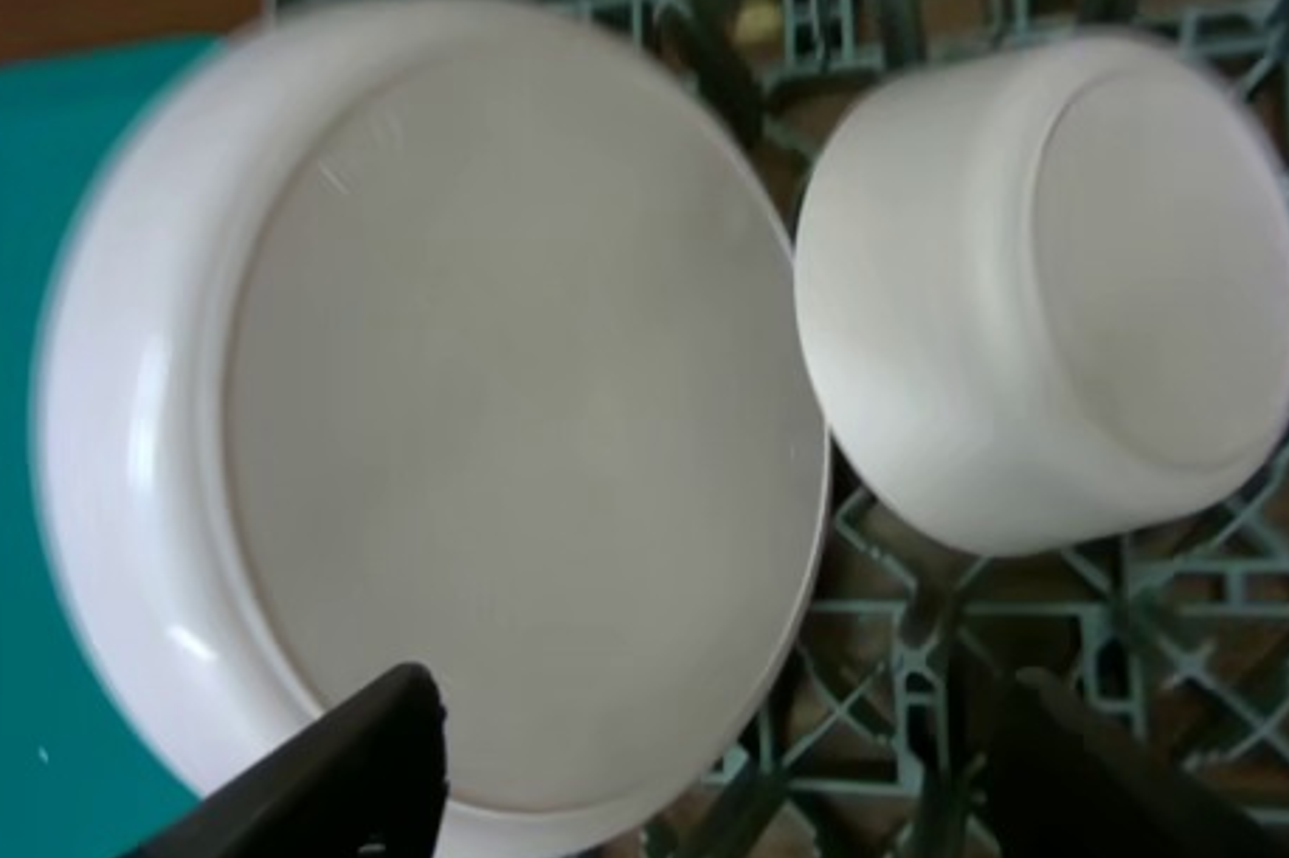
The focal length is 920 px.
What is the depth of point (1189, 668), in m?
0.25
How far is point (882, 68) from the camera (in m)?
0.28
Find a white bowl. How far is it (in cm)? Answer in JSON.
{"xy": [432, 426], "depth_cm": 15.9}
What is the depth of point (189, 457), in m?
0.13
